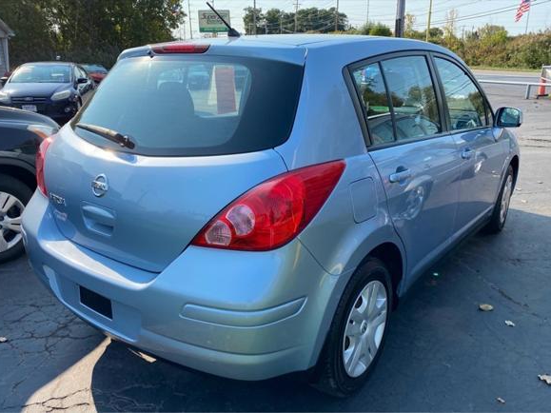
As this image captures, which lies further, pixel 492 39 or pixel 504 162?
pixel 492 39

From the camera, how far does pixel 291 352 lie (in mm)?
2051

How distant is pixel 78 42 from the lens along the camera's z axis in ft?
121

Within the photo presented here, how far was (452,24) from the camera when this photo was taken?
69.5 meters

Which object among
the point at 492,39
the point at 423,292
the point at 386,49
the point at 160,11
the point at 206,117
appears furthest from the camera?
the point at 492,39

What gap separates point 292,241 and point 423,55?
6.38 feet

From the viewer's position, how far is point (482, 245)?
4662mm

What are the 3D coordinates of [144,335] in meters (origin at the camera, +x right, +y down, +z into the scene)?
(-0.56, 0.55, 2.11)

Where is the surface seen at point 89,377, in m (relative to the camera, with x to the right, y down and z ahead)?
(-1.01, 0.93, 2.72)

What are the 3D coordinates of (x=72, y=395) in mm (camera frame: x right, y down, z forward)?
(-1047, 976, 2570)

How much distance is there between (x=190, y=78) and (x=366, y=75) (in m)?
0.91

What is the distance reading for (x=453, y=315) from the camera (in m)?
3.40

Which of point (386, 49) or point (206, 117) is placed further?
point (386, 49)

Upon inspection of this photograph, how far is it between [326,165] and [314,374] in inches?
38.5

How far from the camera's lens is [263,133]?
2.09 meters

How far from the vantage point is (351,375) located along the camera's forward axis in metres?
2.47

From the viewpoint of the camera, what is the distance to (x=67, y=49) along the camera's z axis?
121ft

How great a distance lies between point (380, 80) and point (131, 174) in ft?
4.73

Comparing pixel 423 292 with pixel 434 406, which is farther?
pixel 423 292

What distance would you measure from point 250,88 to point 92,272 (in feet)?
3.59

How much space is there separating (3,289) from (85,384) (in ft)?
4.97

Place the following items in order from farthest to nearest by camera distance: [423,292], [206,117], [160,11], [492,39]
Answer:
[492,39] → [160,11] → [423,292] → [206,117]

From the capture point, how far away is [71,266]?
2327 millimetres
